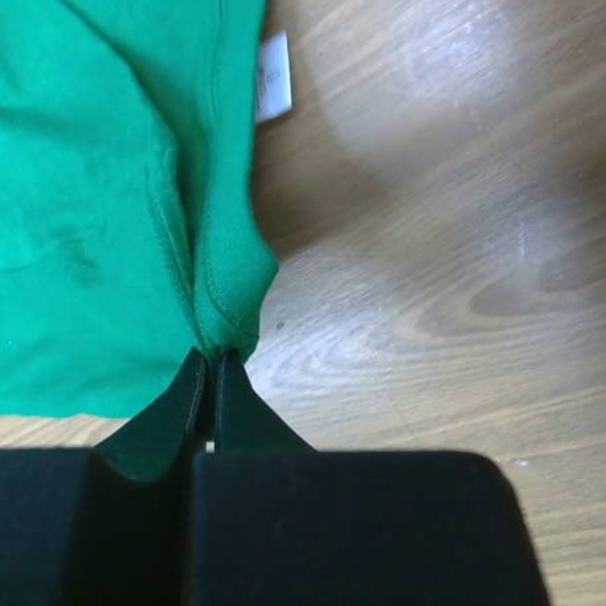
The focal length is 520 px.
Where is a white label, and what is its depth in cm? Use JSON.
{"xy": [275, 70], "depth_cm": 18.7}
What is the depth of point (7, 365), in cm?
27.9
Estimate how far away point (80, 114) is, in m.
0.218
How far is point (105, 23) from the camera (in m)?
0.202
